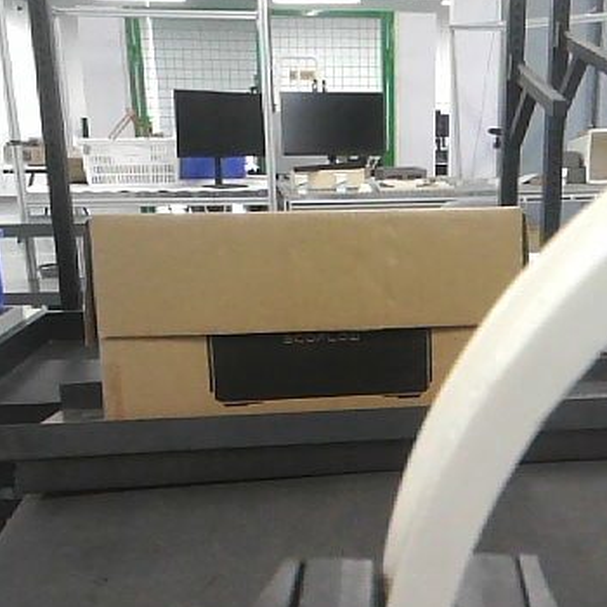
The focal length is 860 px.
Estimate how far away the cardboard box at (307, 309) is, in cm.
90.3
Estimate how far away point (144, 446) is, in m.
0.877
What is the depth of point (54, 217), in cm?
171.9
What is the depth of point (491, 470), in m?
0.081
